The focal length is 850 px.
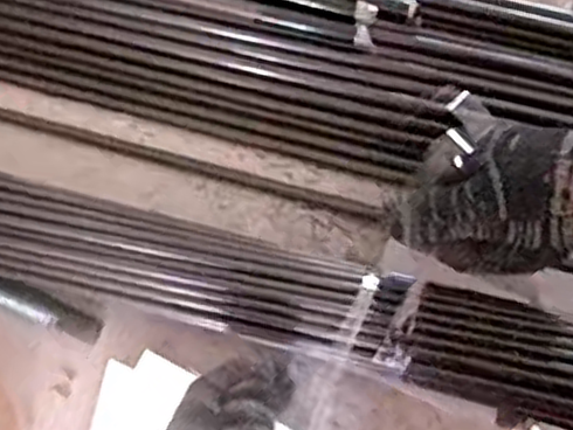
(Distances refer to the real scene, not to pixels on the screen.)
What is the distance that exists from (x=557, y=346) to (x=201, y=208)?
0.698ft

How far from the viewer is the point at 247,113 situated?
51.8cm

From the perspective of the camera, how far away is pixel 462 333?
455mm

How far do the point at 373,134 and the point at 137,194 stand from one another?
0.483ft

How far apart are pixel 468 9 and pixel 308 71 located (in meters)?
0.10

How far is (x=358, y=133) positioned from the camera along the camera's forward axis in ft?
1.69

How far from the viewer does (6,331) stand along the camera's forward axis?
481 mm

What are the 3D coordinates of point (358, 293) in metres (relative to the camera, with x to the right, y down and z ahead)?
(0.038, 0.040, 0.452)

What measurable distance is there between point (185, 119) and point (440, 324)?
0.20 meters

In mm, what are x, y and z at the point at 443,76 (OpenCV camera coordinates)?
(95, -84, 506)

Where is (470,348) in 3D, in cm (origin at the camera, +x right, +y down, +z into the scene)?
(9.6, 6.9, 45.5)

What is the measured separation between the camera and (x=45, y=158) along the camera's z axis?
50.3cm

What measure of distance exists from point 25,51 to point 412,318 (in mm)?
282

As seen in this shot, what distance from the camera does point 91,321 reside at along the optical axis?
0.48 metres

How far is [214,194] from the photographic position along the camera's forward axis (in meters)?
0.51

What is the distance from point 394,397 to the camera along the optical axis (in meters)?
0.49

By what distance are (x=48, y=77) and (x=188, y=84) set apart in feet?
0.28

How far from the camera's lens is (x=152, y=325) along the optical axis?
18.85 inches
